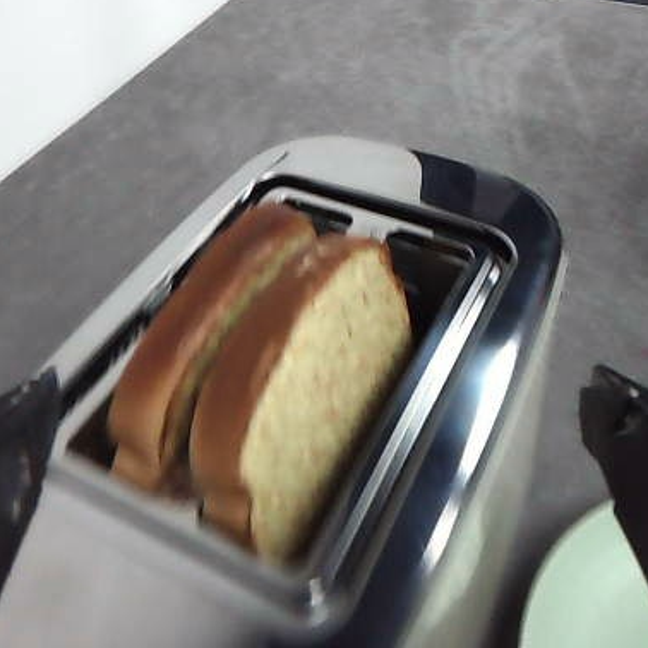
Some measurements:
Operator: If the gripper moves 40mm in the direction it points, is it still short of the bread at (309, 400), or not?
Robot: yes
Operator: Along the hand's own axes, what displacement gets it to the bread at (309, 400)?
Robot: left: 6mm / down: 57mm / forward: 97mm
